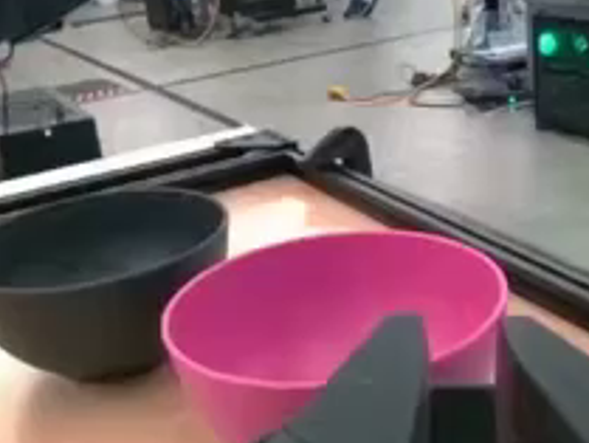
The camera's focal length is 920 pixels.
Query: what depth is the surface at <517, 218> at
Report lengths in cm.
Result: approx. 309.1 centimeters
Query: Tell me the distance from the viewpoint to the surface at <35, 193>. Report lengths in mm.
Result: approx. 815 millimeters
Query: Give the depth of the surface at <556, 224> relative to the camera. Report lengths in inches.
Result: approx. 117.9 inches
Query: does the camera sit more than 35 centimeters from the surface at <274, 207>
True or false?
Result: true
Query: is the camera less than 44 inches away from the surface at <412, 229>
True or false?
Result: true
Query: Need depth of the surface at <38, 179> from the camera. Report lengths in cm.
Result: approx. 88.9 centimeters
